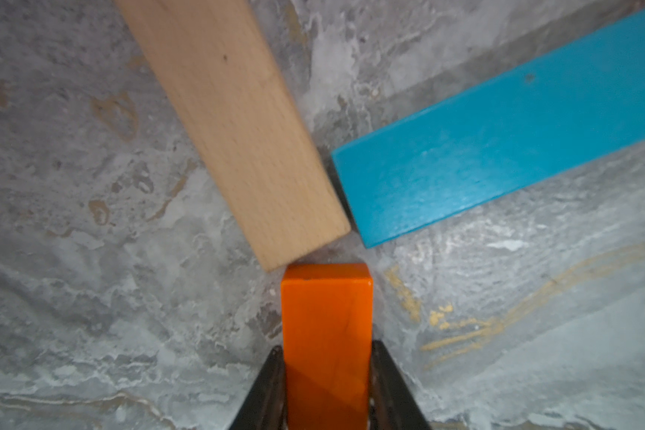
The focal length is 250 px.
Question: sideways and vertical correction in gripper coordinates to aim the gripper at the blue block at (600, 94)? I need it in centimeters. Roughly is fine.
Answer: Aligning the claw with the blue block at (600, 94) in the gripper's frame takes 7 centimeters to the right and 8 centimeters up.

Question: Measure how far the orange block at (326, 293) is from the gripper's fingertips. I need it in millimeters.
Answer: Distance from the claw tips to the orange block at (326, 293) is estimated at 32 millimeters.

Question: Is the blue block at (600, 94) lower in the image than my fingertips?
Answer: No.

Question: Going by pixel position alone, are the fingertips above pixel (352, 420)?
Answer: Yes.

